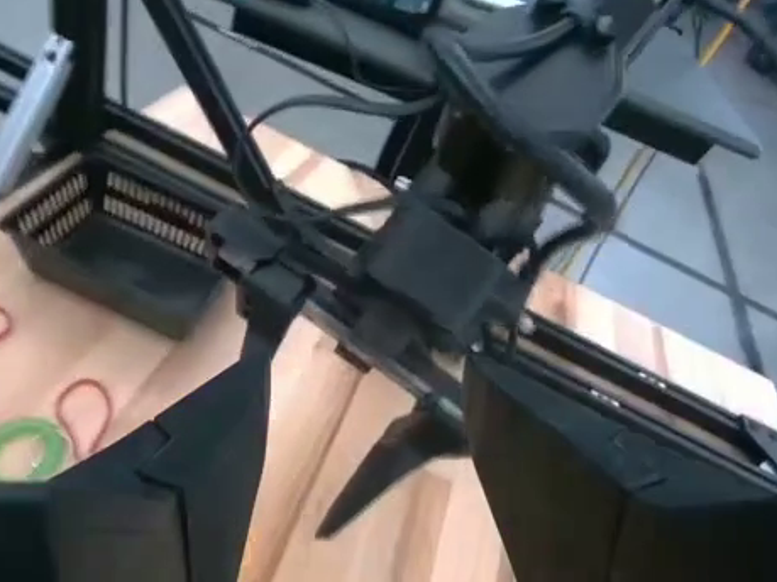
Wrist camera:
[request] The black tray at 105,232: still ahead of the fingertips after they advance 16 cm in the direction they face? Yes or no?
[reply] Yes
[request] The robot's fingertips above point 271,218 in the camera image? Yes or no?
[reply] No
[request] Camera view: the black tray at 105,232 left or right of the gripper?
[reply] Left
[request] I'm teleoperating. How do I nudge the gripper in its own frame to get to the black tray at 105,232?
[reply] 19.8 cm left, 6.8 cm down and 35.0 cm forward
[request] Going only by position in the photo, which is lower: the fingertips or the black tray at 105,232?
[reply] The fingertips
